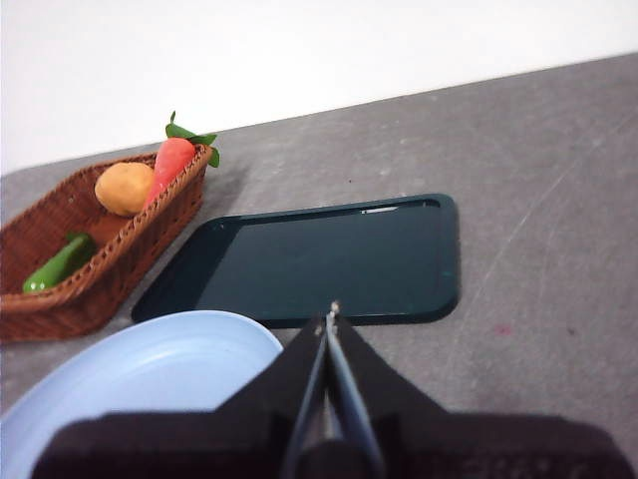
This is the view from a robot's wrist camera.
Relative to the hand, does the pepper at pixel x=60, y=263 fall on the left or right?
From what I can see, left.

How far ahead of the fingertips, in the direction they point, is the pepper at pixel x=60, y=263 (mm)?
264 mm ahead.

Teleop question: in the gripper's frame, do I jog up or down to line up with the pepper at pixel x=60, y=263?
For pointing at the pepper at pixel x=60, y=263, the required vertical shift in the gripper's frame is down.

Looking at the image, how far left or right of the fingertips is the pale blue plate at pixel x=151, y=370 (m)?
It's 0.126 m to the left.

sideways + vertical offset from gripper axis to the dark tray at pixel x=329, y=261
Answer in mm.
The gripper should go 2 mm to the right and 84 mm down.

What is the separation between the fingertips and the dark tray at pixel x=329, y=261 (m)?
approx 0.256 m

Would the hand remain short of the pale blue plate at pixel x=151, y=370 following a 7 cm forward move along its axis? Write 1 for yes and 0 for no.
1

